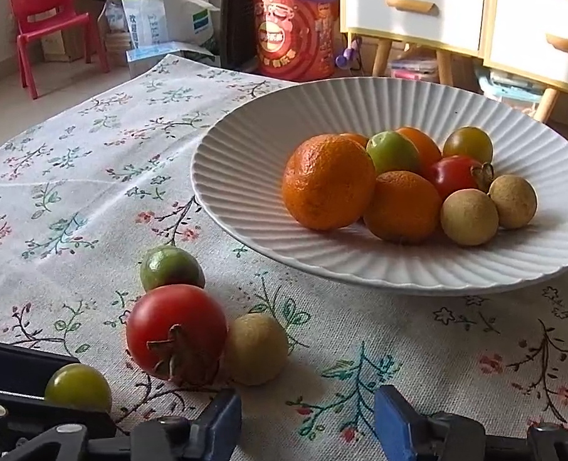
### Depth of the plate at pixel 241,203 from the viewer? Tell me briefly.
I'd estimate 20.5 cm.

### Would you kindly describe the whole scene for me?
A table holds a dish with several kinds of fruit, and a few more pieces rest directly on the cloth. Parts of a dark gripper with blue tips show along the bottom edge. In the background there are a red chair, some bags and a white cabinet with wooden legs.

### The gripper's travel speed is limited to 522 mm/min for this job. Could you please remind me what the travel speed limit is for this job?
The travel speed limit is 522 mm/min.

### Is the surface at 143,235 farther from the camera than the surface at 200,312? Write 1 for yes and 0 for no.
1

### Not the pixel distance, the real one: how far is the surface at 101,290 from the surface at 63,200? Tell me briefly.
Somewhere around 10.3 cm.

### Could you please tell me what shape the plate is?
The plate is round.

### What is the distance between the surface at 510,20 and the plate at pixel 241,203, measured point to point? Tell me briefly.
I'd say 96.1 cm.

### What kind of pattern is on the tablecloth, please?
Flowers and leafy sprigs

